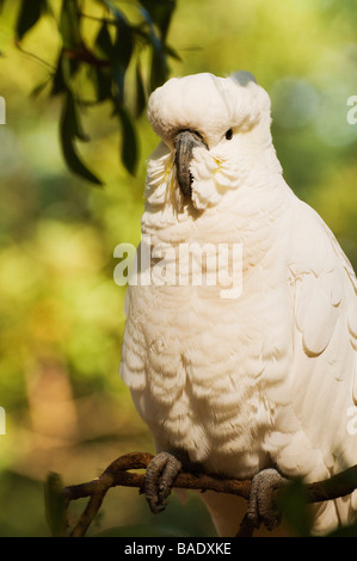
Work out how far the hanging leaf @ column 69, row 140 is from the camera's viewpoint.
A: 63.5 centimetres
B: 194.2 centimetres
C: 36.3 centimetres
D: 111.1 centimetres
A

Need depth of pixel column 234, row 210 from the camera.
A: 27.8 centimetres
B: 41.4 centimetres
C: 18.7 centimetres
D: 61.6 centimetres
D

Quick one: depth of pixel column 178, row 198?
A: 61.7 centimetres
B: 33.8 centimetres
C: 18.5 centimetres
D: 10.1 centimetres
A

